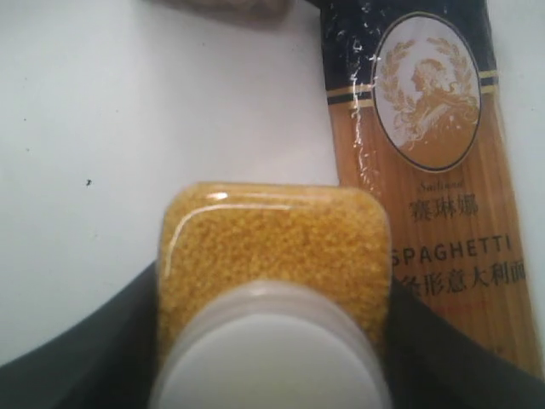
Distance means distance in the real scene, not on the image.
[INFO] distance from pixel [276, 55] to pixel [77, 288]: 17.1 cm
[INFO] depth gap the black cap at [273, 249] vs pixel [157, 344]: not in this picture
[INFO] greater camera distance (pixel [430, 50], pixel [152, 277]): pixel [430, 50]
